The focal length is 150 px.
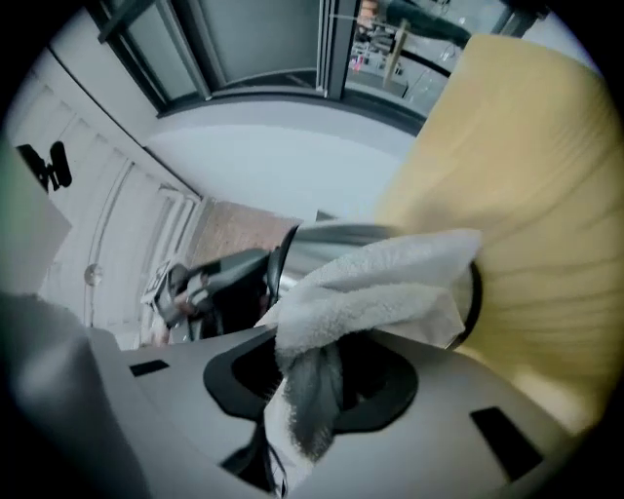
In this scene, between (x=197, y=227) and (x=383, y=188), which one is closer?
(x=383, y=188)

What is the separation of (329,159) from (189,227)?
1845 millimetres

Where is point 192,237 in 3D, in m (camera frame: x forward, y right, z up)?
(1.623, -1.553, 0.175)

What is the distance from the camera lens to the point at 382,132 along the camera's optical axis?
1.882 feet

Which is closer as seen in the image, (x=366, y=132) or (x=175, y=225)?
(x=366, y=132)

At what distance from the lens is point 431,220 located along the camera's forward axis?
21.2 cm

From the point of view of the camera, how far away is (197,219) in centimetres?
163.6

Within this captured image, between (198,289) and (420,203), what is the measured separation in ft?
1.26

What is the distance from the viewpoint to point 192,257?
62.01 inches

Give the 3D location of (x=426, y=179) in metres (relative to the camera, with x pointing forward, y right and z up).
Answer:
(0.233, 0.228, 0.141)

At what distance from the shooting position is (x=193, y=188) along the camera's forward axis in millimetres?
1548

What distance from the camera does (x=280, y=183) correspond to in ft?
3.51

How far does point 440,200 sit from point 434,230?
0.171ft

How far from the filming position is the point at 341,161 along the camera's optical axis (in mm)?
692

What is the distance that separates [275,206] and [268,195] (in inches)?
8.37

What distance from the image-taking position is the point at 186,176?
4.130ft

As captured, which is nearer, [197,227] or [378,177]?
[378,177]

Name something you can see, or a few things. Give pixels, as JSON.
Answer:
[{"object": "cloth", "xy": [379, 283]}]
